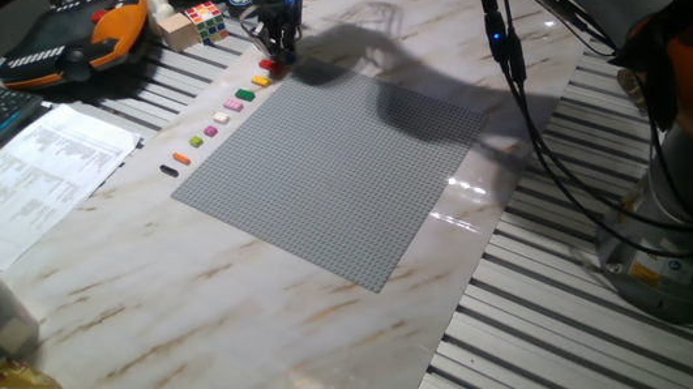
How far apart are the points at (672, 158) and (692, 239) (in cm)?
9.3
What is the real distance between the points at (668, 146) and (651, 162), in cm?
2.7
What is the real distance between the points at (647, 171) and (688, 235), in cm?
8.5
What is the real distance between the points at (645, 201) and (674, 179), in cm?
4.7
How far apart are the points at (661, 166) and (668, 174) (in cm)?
1.4
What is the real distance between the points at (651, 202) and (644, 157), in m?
0.062
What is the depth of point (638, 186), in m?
0.722
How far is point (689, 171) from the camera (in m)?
0.670
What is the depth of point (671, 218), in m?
0.678
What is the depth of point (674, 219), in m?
0.676
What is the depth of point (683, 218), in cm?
66.8
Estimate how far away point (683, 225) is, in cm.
67.1
